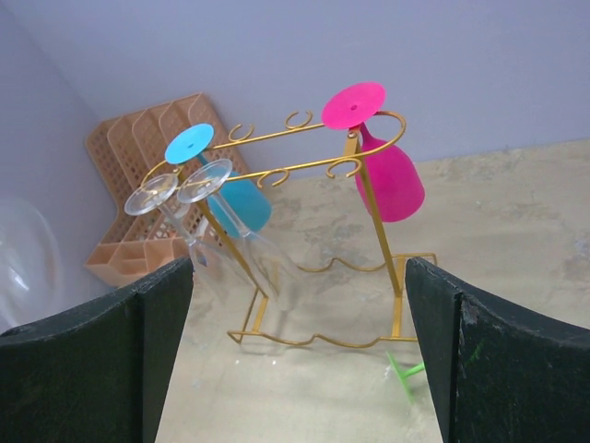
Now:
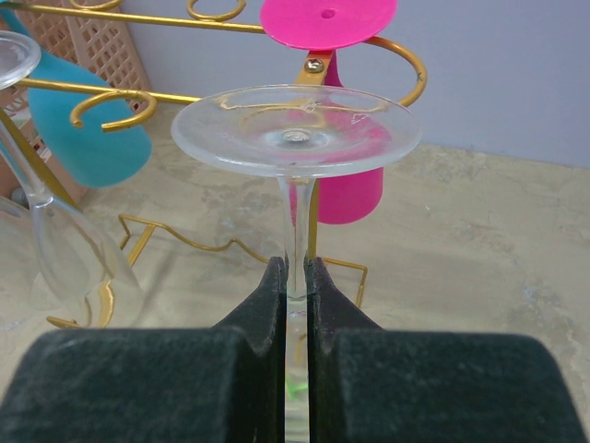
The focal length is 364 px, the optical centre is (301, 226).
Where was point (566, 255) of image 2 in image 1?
out of view
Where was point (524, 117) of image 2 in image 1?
[539, 111]
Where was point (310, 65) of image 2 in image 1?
[350, 135]
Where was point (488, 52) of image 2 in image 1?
[487, 76]
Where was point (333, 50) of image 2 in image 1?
[360, 124]
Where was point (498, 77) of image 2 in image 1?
[503, 90]
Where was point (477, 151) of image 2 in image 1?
[512, 149]
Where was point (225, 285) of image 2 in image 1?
[335, 292]
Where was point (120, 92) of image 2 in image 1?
[272, 171]
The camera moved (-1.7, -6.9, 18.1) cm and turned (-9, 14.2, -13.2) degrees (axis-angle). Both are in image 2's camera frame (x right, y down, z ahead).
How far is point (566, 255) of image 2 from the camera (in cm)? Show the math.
Same point in image 1: out of view, so can't triangulate
Depth by eye ≈ 48.8 cm
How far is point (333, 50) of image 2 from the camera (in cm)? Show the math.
Same point in image 1: (360, 124)
Lens distortion: small
Corrected for the turn = (360, 124) rotated by (9, -14.2, 13.2) degrees = (300, 68)
Shift in x = 300 - 333 = -33 px
Pixels from centre = 300 - 301 = -1 px
Depth = (focal length × move right - pixels from centre × move ahead) / shift = (364 × (-1.7) - (-1) × 18.1) / (-33) = (-618.8 - (-18.1)) / (-33) = -600.7 / (-33) = 18.2 cm
